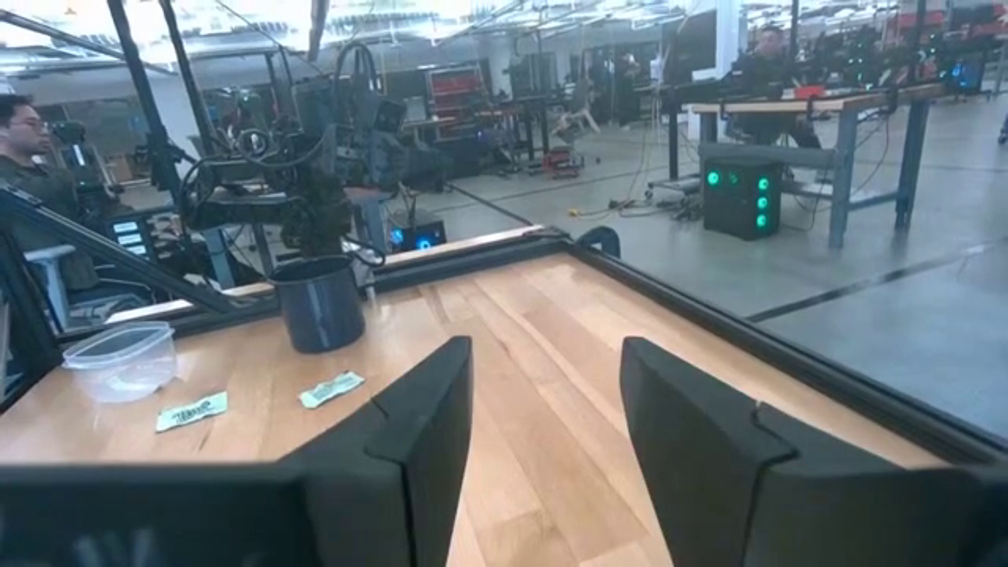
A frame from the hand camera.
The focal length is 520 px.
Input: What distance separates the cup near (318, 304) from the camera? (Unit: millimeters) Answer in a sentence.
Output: The distance from the camera to the cup near (318, 304) is 566mm.
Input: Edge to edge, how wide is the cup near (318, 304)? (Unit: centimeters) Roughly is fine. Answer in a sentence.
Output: The breadth of the cup near (318, 304) is about 8cm.
